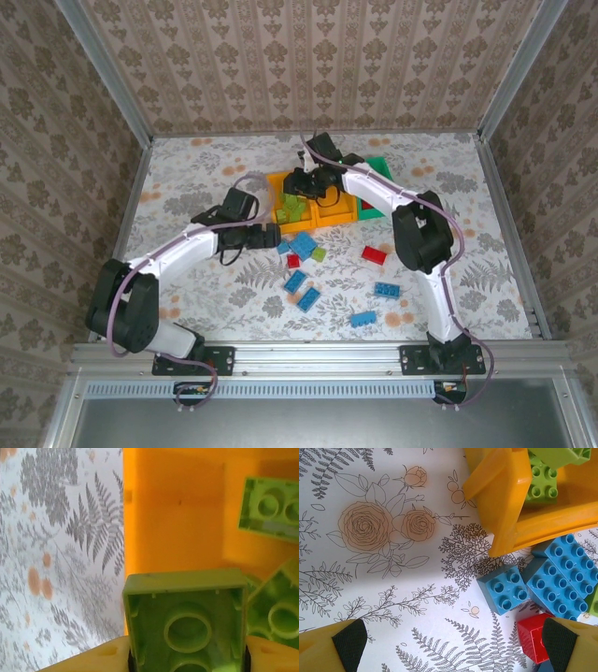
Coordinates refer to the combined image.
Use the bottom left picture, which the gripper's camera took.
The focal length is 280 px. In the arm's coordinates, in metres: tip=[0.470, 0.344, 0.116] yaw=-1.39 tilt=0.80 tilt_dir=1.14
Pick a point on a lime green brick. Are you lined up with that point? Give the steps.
Lime green brick: pixel (185, 637)
Spot straight below the gripper: (189, 650)
Error right in the picture ≈ 0.008 m
Error up in the picture ≈ 0.010 m
Picture right, in the arm's axes = (cos(yaw), sin(yaw)) = (cos(-1.39), sin(-1.39)) = (0.180, -0.984)
Picture up, in the arm's axes = (-sin(yaw), cos(yaw)) = (0.984, 0.180)
Move = error right × picture right + error up × picture up = 0.008 × (0.180, -0.984) + 0.010 × (0.984, 0.180) = (0.011, -0.006) m
Target = tip + move = (0.470, 0.344) + (0.011, -0.006) = (0.481, 0.338) m
Distance to move = √(0.011² + (-0.006)²) = 0.013 m
Lined up (within 0.02 m)? 0.013 < 0.02, so yes
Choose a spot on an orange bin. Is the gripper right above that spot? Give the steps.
Orange bin: pixel (170, 477)
Spot straight below the gripper: (189, 650)
Error right in the picture ≈ -0.042 m
Error up in the picture ≈ 0.069 m
Picture right, in the arm's axes = (cos(yaw), sin(yaw)) = (cos(-1.39), sin(-1.39)) = (0.180, -0.984)
Picture up, in the arm's axes = (-sin(yaw), cos(yaw)) = (0.984, 0.180)
Move = error right × picture right + error up × picture up = -0.042 × (0.180, -0.984) + 0.069 × (0.984, 0.180) = (0.060, 0.054) m
Target = tip + move = (0.470, 0.344) + (0.060, 0.054) = (0.530, 0.398) m
Distance to move = √(0.060² + 0.054²) = 0.081 m
Lined up (within 0.02 m)? 0.081 ≥ 0.02, so no
